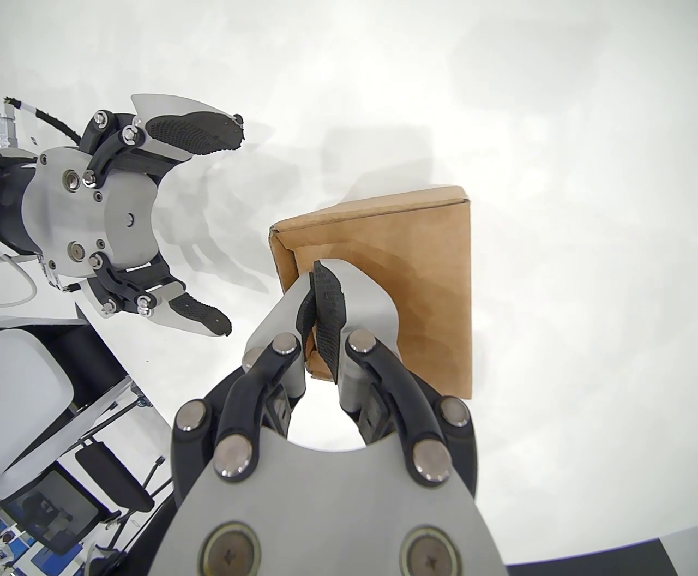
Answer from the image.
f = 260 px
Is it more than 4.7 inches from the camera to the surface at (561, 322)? yes
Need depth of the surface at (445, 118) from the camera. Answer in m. 0.151 metres
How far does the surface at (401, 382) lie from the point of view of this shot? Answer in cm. 6.9 centimetres
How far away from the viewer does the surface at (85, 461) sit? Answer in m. 1.184 metres
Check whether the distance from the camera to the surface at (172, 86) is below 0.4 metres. yes
